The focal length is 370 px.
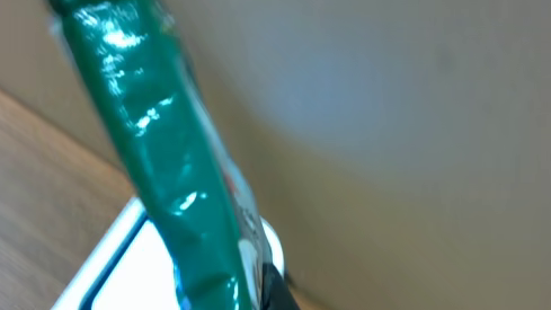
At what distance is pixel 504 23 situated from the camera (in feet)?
0.51

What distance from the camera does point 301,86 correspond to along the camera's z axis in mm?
200

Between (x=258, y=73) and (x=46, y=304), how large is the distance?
183mm

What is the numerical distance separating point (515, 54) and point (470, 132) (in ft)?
0.13

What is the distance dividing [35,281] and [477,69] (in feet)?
0.87

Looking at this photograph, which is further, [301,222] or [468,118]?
[301,222]

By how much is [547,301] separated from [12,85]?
0.40 m

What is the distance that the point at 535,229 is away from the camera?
198 mm

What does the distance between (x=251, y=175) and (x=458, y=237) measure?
0.419 ft

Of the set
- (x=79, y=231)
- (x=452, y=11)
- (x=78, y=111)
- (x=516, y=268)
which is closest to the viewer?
(x=452, y=11)

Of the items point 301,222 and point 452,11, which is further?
point 301,222

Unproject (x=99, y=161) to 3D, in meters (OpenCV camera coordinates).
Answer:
(-0.144, 0.006, 0.289)

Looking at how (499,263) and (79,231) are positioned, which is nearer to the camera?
(499,263)

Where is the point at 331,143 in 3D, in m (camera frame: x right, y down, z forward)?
(0.032, -0.007, 0.212)

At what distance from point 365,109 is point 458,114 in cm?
4.3

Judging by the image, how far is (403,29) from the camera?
6.61 inches

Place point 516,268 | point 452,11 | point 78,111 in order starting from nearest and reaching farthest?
point 452,11 → point 516,268 → point 78,111

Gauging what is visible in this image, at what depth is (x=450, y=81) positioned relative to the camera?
173mm

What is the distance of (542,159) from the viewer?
17.8cm

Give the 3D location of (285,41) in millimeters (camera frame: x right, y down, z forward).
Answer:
(5, -59, 189)

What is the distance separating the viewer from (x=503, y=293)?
0.23 m

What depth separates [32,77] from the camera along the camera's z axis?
0.885ft

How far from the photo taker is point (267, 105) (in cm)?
21.3
